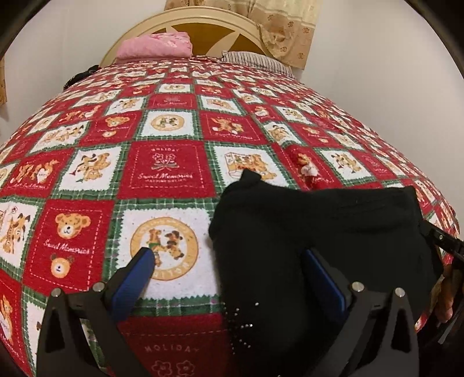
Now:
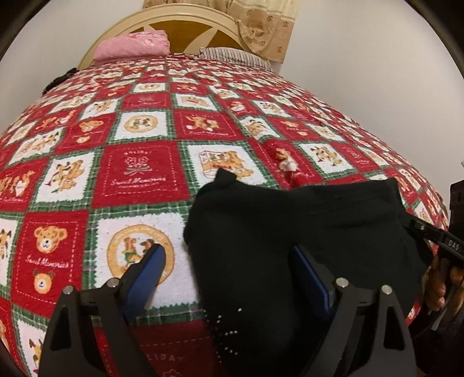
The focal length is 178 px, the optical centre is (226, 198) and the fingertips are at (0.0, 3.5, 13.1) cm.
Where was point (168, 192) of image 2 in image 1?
[194, 189]
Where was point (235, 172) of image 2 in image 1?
[259, 174]
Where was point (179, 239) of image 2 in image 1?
[204, 234]
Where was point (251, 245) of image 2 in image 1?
[273, 242]
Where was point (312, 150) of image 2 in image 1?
[332, 157]
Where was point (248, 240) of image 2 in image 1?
[270, 238]
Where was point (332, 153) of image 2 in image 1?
[352, 161]
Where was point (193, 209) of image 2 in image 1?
[218, 206]
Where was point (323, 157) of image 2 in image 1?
[343, 164]
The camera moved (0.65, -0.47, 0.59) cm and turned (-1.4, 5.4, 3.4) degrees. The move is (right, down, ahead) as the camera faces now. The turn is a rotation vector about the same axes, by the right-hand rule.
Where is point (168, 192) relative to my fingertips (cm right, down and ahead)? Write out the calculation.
Same point in image 1: (194, 189)
Lens distortion: small
With the camera's turn undone = (194, 189) rotated by (1.4, -5.4, -3.4) degrees = (176, 187)
Disparity in x = 176 − 168 = 8 px, too small to triangulate
Depth ≈ 14.3 cm
Right of the camera ≈ -4.9 cm
Down from the camera ≈ -0.5 cm
Offset = (right, down, depth) − fingertips = (-4.9, -0.5, 14.3) − (0.0, 3.5, 13.1) = (-4.9, -4.0, 1.2) cm
Between the fingers? no
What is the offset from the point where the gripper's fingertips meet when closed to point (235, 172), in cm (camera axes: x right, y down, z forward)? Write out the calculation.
Same point in image 1: (259, 174)
Lens distortion: small
With the camera's turn undone = (259, 174) rotated by (1.4, -5.4, -3.4) degrees = (240, 168)
Disparity in x = 240 − 235 = 5 px, too small to triangulate
Depth ≈ 18.0 cm
Right of the camera = (x − centre x) × depth / focal length = (235 − 226) × 18.0 / 178 = 0.9 cm
Down from the camera = (y − centre y) × depth / focal length = (172 − 198) × 18.0 / 178 = -2.6 cm
Offset = (right, down, depth) − fingertips = (0.9, -2.6, 18.0) − (0.0, 3.5, 13.1) = (0.9, -6.1, 4.9) cm
Between the fingers? no
